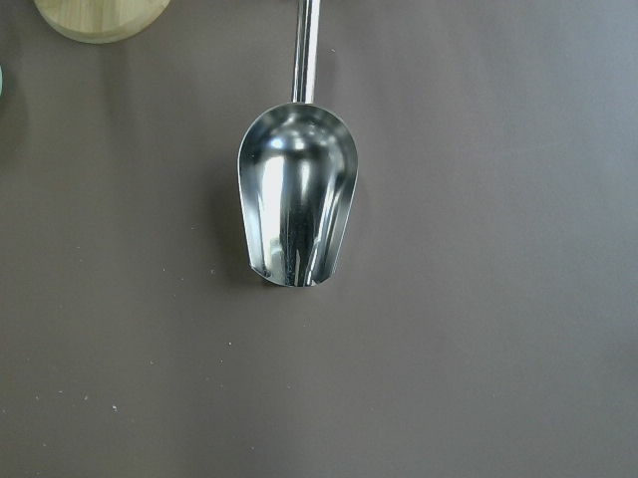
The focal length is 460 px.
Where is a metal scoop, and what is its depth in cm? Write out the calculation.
Location: (297, 153)
Edges: (298, 26), (298, 286)
Size in the image = 286 - 26 = 260 px
Real size: about 21.0 cm
Distance from the camera = focal length * real size / size in the image = 460 * 21.0 / 260 = 37.2 cm
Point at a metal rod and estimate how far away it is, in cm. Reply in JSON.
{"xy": [304, 79], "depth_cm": 36.7}
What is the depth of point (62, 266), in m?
0.415
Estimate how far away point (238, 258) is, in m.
0.402
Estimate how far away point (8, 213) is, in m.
0.426
